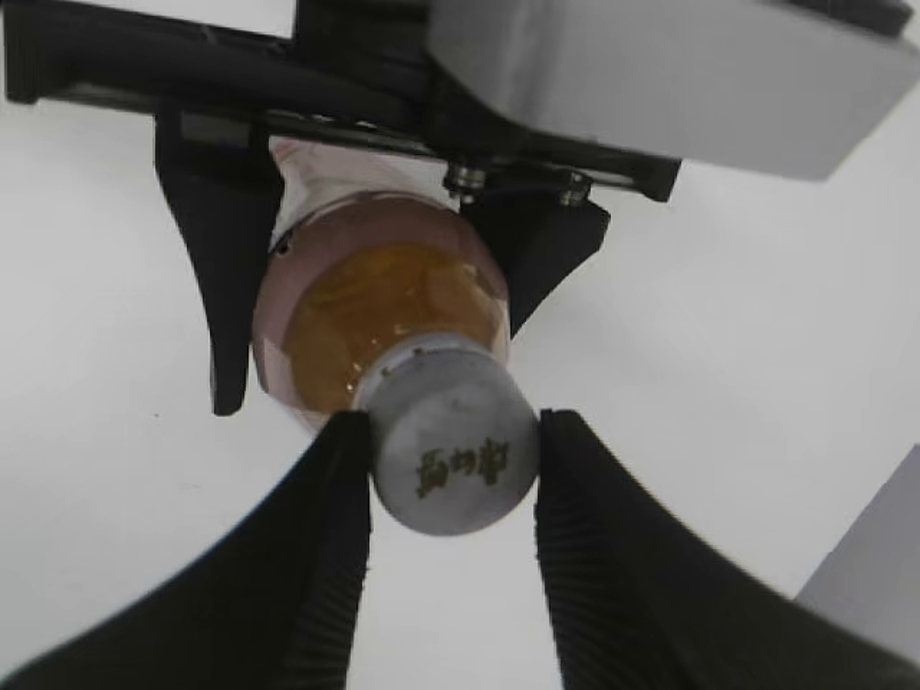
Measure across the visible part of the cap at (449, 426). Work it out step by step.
True size ~ 3.4 cm
Opposite edges: (429, 336), (474, 531)
Size in pixels = sqrt((474 - 429)**2 + (531 - 336)**2) = 200 px
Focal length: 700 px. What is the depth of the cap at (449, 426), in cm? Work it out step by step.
Distance = focal length * true size / size in pixels = 700 * 3.4 / 200 = 11.9 cm
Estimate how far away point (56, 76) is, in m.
0.128
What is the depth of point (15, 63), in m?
0.124
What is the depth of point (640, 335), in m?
0.358
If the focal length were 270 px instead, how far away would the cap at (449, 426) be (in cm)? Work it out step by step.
Distance = focal length * true size / size in pixels = 270 * 3.4 / 200 = 4.6 cm
